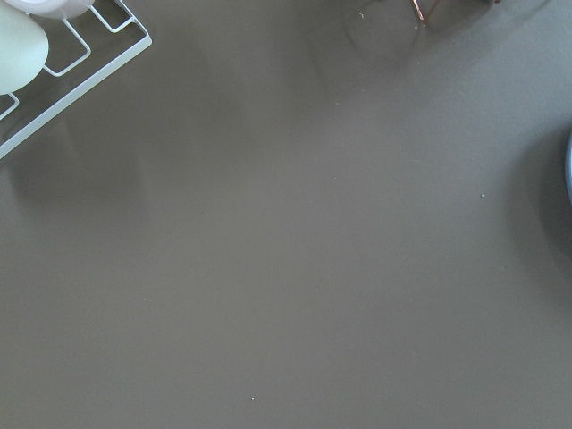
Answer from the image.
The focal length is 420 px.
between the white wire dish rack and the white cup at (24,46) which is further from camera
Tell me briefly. The white wire dish rack is the farther one.
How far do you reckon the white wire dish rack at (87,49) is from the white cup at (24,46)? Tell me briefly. That's roughly 0.120 m.
